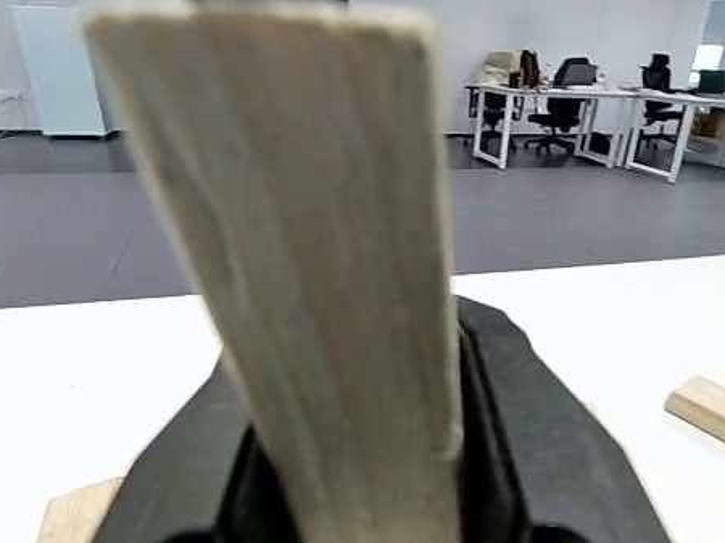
Input: Please tell me the depth of the leg at 324,298 as seen from the camera. Use m. Leave out the unit.
Output: 0.053
Input: Assess if the surface at 426,514 is at a larger distance from the camera than the surface at 688,460. (Y/N)
Output: N
Input: Is it more than 0.03 m from the camera to the surface at 469,355? (Y/N)
Output: Y
Input: Of the surface at 13,508 and the surface at 335,521, is the latter farther from the camera? (Y/N)
Output: N
Input: Compute the depth of the surface at 149,364 in camera coordinates. Use m. Leave out the unit.
Output: 0.372
Input: What's the depth of the surface at 86,413 in this frame in m? Leave out the unit.
Output: 0.324
